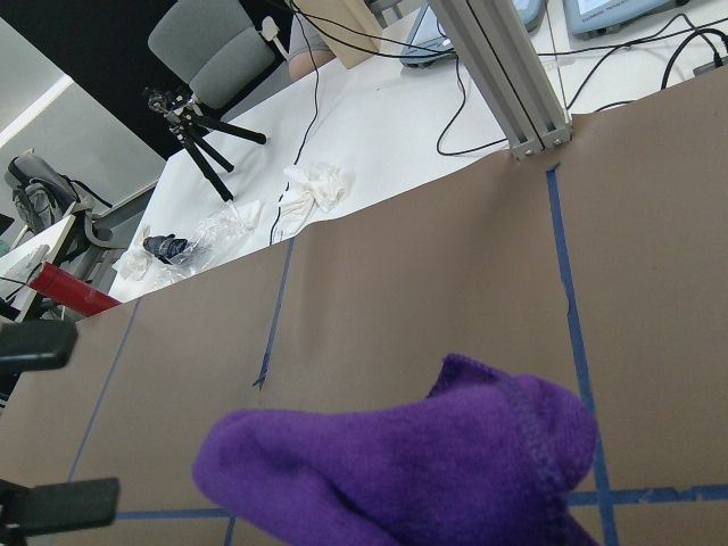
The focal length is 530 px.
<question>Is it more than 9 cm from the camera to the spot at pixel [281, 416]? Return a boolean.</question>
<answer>true</answer>
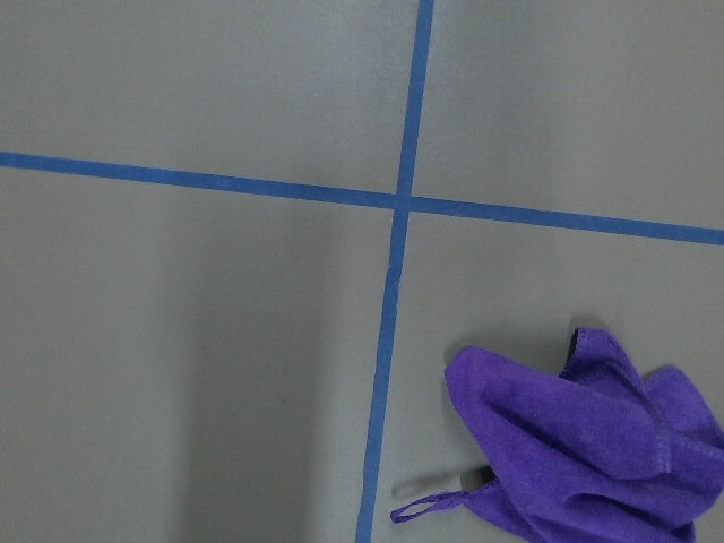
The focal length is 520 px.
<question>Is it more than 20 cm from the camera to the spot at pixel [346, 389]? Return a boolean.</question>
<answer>true</answer>
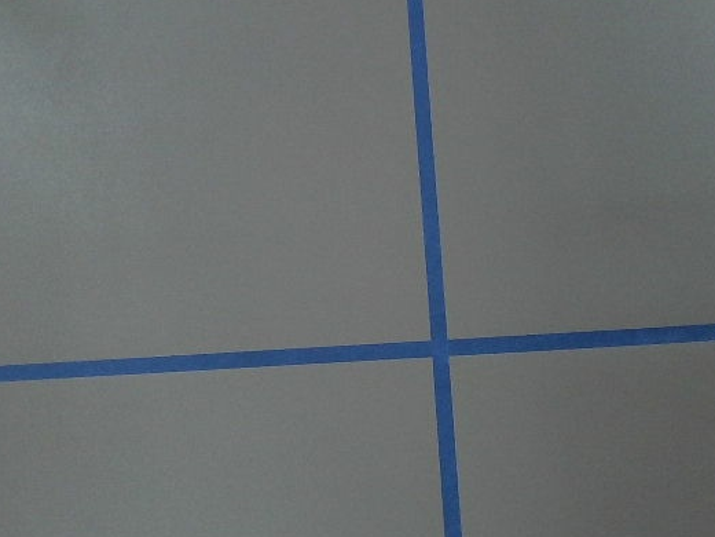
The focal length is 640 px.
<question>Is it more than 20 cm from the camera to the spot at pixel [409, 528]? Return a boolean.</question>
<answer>true</answer>
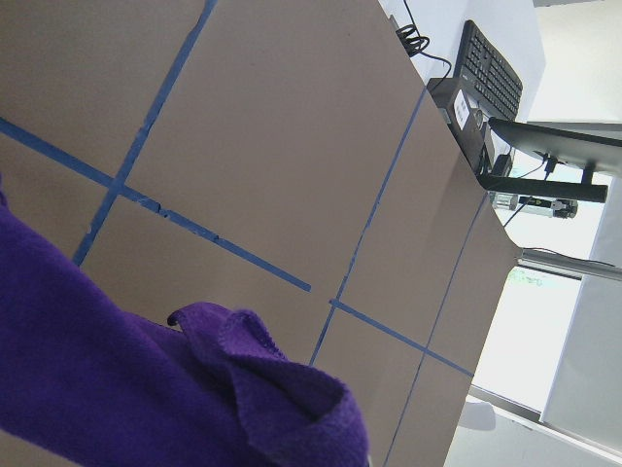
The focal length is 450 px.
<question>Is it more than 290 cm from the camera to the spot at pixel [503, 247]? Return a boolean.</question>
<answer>false</answer>
